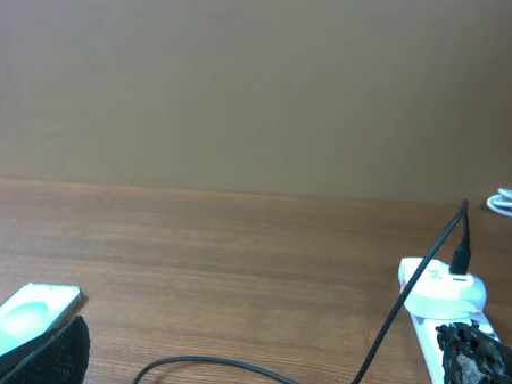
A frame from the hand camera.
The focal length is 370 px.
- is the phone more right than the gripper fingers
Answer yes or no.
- No.
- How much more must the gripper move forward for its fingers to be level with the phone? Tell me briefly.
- Something like 0.203 metres.
